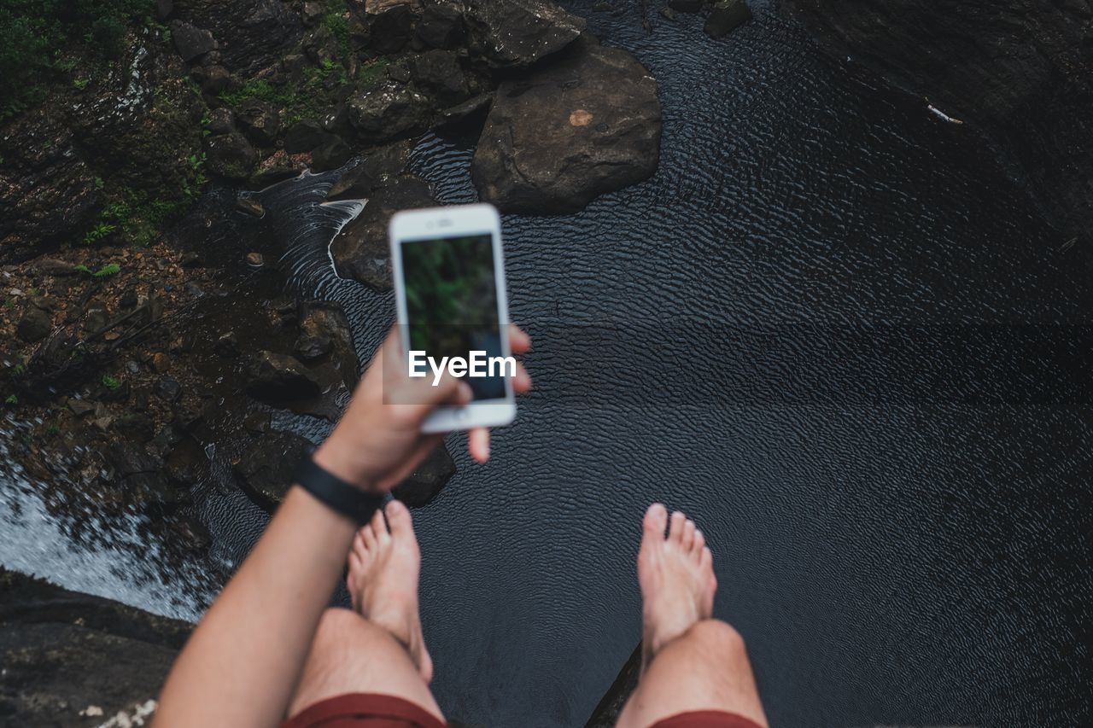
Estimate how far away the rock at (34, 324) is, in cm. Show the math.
Edge pixels: (33, 306), (33, 343)
Actual span: about 25.5 cm
Apparent span = 343 - 306 = 37 px
Focal length: about 740 px
Distance = focal length * actual span / apparent span = 740 * 25.5 / 37 = 510.0 cm
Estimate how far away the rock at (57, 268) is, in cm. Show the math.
Edge pixels: (34, 264), (79, 271)
Actual span: about 34.3 cm
Apparent span = sqrt((79 - 34)^2 + (271 - 264)^2) = 46 px
Distance = focal length * actual span / apparent span = 740 * 34.3 / 46 = 551.8 cm
